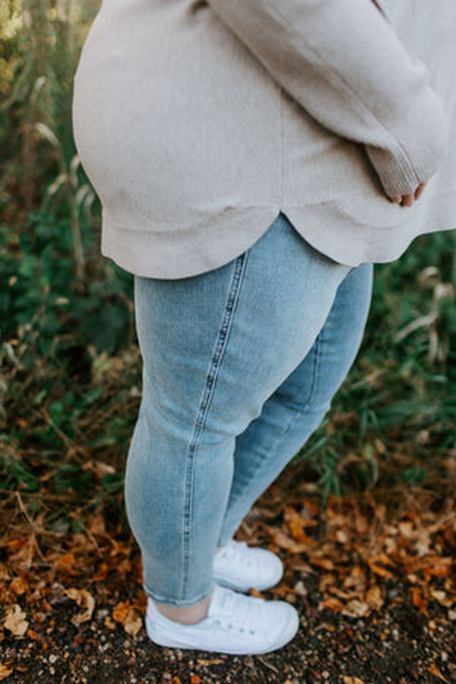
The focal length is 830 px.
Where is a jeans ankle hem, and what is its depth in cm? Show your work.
Location: (177, 601)
Endpoints: (148, 598), (205, 598)
Apparent size = 205 - 148 = 57 px
Physical size ≈ 9.8 cm
Distance from the camera = focal length · physical size / apparent size = 830 · 9.8 / 57 = 142.7 cm
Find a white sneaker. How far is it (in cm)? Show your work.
Location: (228, 625)
Endpoints: (146, 628), (298, 622)
Apparent size = √((298 - 146)² + (628 - 622)²) = 152 px
Physical size ≈ 27.8 cm
Distance from the camera = focal length · physical size / apparent size = 830 · 27.8 / 152 = 151.8 cm
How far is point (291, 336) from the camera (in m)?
1.124
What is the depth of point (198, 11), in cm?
100.1
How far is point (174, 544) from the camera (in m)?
1.295
